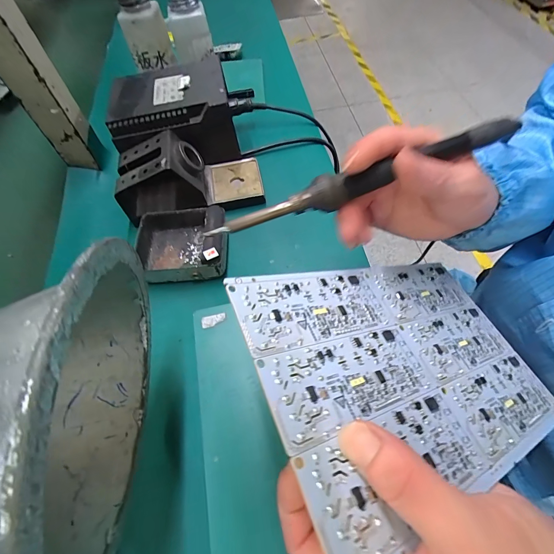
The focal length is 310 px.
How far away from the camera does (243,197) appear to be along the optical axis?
1.209 ft

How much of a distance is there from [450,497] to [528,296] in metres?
0.21

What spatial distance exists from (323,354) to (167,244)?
26.0 cm

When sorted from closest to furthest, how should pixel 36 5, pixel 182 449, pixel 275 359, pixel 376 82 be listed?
pixel 275 359
pixel 182 449
pixel 36 5
pixel 376 82

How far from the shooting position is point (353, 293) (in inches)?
7.97

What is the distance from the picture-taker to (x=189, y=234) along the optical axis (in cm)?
36.3

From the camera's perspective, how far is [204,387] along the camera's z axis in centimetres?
27.0

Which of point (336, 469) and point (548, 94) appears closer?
point (336, 469)

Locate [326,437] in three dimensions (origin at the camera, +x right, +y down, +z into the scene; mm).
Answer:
(21, 69, 133)

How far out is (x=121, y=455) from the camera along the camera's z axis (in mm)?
216

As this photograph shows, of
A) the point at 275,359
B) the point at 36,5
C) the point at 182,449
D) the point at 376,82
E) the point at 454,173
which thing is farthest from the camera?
the point at 376,82

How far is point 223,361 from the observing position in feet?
0.92

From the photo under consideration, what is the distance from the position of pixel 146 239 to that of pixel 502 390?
34.6 centimetres

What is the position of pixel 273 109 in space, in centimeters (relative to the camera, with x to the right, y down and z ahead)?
(-0.5, -23.8, 44.3)

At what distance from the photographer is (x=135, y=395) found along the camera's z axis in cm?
23.8

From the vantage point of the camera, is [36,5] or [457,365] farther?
[36,5]

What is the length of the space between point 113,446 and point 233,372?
102 mm

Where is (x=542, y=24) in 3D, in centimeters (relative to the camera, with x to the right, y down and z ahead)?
(157.9, -150.2, 185.7)

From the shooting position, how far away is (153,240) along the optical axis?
0.36 metres

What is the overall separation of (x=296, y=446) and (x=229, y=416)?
0.490ft

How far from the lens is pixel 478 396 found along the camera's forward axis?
18.8 centimetres

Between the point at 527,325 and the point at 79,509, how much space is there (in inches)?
13.56

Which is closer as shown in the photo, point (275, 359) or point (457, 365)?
point (275, 359)
